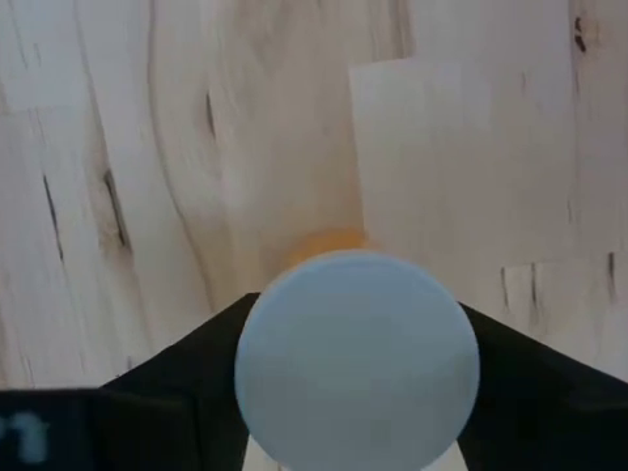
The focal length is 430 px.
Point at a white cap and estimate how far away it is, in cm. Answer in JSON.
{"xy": [357, 360], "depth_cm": 7.5}
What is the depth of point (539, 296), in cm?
14.3
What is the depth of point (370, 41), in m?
0.131
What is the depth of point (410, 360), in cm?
7.5
